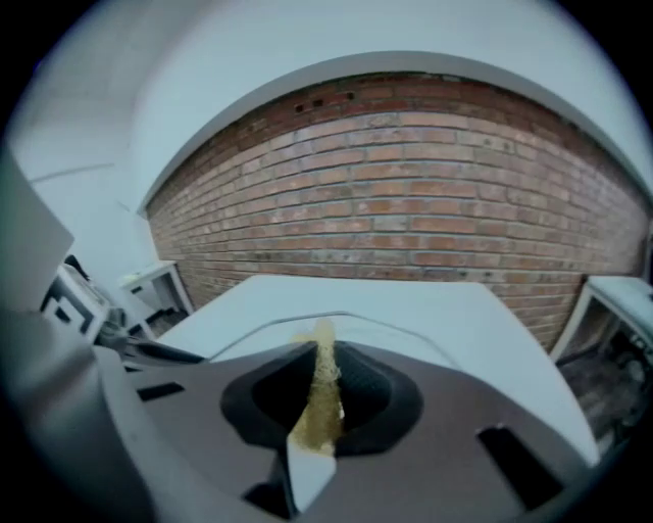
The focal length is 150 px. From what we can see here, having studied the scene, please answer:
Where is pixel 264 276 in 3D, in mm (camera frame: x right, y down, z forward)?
(-246, 49, 574)

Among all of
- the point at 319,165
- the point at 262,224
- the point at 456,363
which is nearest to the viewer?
the point at 456,363

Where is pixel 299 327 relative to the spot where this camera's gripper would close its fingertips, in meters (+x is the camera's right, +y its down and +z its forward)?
(-0.052, 0.079, 0.197)

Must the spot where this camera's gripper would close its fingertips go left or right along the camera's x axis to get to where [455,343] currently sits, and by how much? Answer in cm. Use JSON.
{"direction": "right", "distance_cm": 22.7}

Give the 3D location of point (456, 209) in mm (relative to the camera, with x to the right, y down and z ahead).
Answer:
(414, -173, 396)

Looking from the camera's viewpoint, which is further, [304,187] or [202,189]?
[202,189]

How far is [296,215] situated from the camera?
57.7 cm

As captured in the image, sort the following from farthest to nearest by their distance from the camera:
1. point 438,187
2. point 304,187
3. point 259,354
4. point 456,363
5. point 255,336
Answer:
1. point 304,187
2. point 438,187
3. point 255,336
4. point 456,363
5. point 259,354

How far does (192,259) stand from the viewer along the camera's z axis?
0.969 metres

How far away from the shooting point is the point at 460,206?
1.271 feet

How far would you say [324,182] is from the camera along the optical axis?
502 millimetres

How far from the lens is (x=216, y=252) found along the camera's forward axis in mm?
822

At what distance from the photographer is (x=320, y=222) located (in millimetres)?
557

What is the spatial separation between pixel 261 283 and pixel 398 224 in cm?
51.0

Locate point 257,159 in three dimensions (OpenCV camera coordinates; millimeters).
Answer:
(-295, -438, 544)

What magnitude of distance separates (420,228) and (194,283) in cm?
161.8

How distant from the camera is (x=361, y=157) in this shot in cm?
43.8

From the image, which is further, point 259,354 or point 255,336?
point 255,336

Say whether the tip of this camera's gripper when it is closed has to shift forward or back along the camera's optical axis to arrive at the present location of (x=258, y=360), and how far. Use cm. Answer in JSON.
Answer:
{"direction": "back", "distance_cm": 3.6}

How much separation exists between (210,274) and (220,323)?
0.829m

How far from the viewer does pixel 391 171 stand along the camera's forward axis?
0.425m

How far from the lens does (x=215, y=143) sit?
571 millimetres

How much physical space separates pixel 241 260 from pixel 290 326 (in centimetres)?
61.8

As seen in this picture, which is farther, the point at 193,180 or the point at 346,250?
the point at 193,180

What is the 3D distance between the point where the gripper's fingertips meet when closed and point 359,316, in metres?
0.231

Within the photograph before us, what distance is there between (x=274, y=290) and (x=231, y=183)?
22.91 inches

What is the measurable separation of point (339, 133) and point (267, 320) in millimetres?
604
